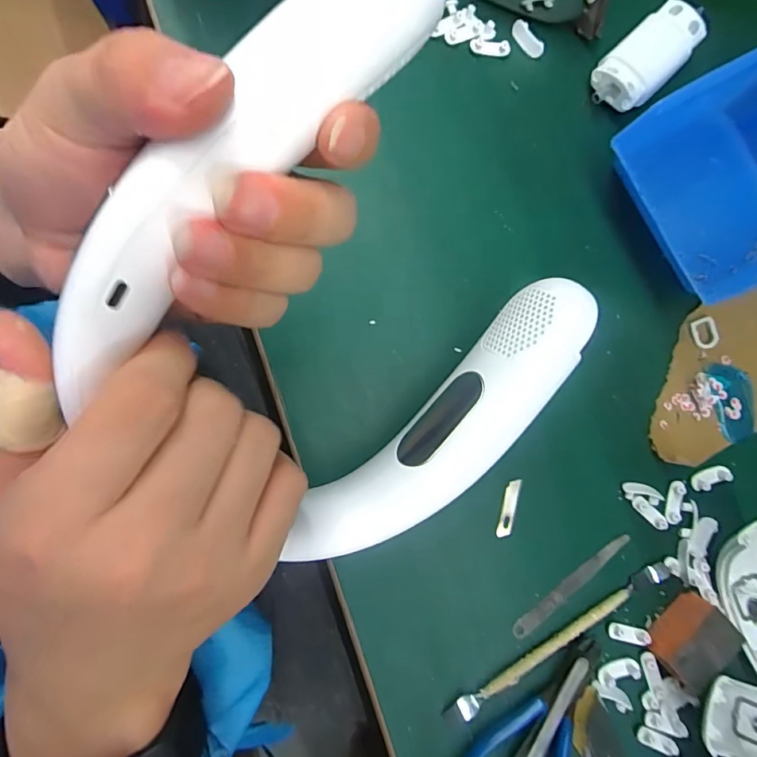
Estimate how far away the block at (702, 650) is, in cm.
28.3
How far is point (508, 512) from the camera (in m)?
0.295
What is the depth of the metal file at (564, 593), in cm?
29.4
